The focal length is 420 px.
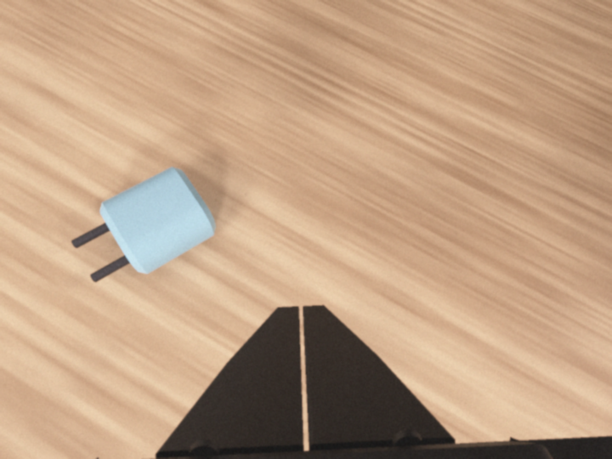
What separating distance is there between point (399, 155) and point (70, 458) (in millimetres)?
211

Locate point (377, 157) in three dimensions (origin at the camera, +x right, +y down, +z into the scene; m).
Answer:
(0.041, -0.041, 0.236)

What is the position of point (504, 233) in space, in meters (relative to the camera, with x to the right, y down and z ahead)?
(0.107, 0.002, 0.224)

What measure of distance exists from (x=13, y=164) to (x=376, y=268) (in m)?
0.19

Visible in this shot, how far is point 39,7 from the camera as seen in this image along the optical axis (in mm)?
255

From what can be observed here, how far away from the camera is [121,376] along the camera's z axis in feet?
0.59

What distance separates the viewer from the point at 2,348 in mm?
179

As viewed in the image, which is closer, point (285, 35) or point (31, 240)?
point (31, 240)

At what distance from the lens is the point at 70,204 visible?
207mm

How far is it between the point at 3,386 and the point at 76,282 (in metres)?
0.05

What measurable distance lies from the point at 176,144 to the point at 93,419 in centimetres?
13.7

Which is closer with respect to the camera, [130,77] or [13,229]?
[13,229]

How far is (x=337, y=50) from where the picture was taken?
10.41 inches

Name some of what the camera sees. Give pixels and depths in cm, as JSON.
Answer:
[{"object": "plug", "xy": [152, 223], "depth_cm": 18.0}]

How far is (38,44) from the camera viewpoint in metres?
0.24

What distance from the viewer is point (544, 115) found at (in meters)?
0.26

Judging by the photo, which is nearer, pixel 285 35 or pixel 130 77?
pixel 130 77

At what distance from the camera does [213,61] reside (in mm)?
251
